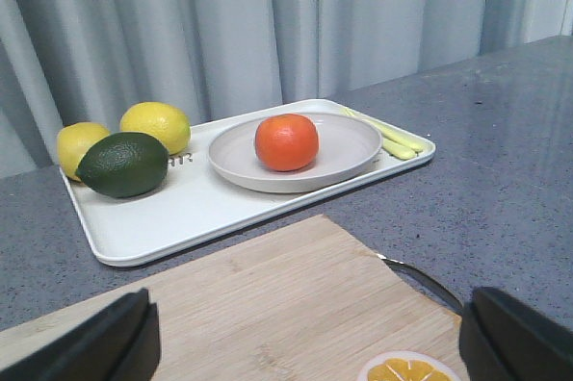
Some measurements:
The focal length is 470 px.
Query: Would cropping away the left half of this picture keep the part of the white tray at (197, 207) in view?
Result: No.
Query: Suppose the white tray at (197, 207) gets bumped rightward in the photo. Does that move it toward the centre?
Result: Yes.
